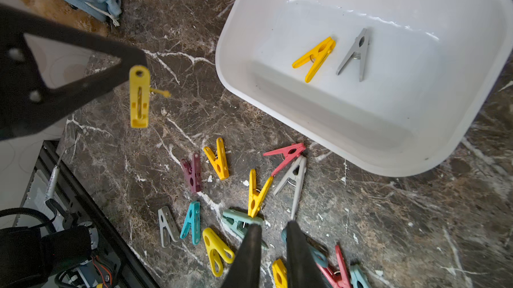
Input: If a robot used the teal clothespin at column 192, row 215's position as its estimate of where the grey clothespin at column 358, row 51 is, which way would that estimate be off in the image, right or left?
1) right
2) left
Output: 2
Input: Reading the image from its left edge, does the grey clothespin at column 358, row 51 come later than the teal clothespin at column 192, row 215?
1) yes
2) no
Output: 1
